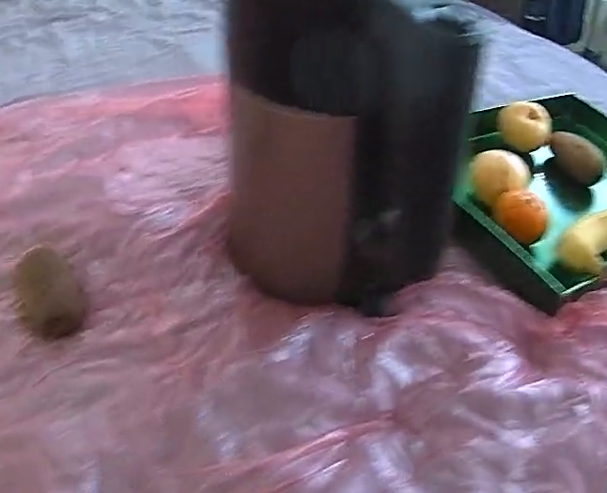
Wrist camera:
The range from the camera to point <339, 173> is 12.5 inches.
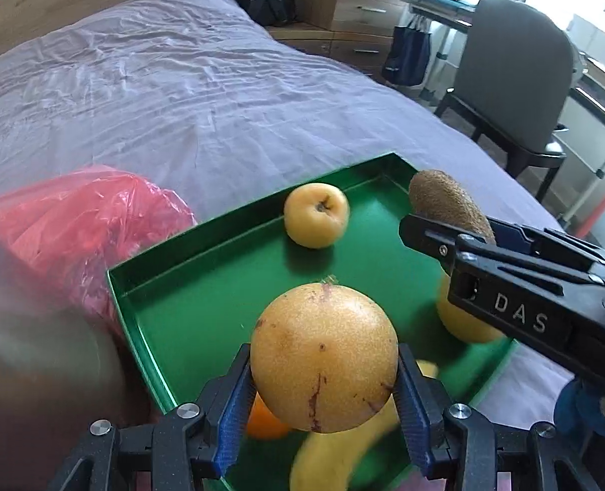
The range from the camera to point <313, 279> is 9.3 inches.
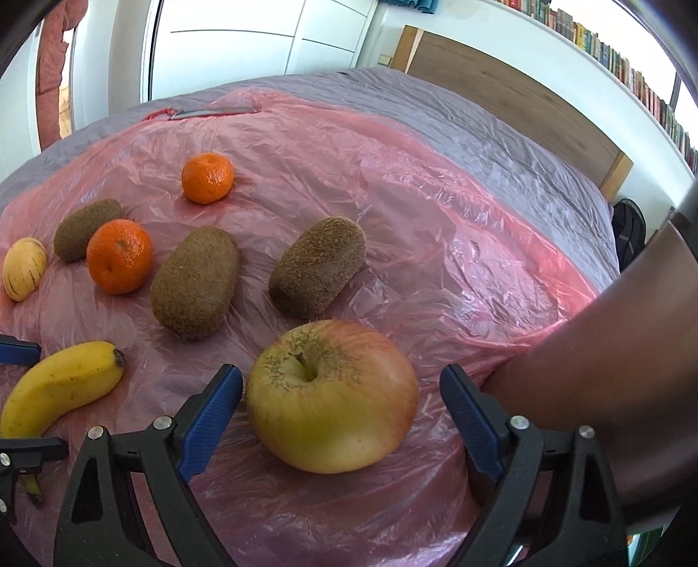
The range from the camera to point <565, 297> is 7.6 inches.
